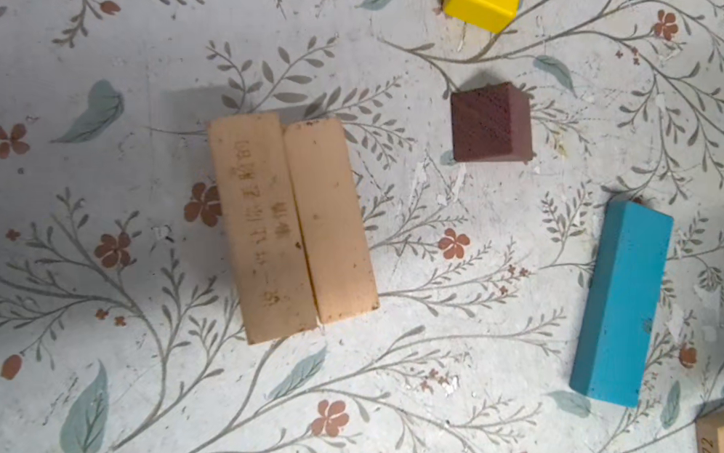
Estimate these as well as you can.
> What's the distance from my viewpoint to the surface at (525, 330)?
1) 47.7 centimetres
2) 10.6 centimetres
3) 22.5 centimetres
3) 22.5 centimetres
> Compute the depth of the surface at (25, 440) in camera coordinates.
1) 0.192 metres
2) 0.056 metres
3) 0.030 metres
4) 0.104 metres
1) 0.192 metres
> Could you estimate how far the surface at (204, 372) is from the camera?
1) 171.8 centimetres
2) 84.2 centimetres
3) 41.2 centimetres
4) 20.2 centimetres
4) 20.2 centimetres
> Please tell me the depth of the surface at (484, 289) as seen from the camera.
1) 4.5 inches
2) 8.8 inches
2) 8.8 inches
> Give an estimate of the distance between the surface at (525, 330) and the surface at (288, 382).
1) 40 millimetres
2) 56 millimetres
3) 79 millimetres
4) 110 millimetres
4) 110 millimetres
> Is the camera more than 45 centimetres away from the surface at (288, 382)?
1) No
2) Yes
1) No
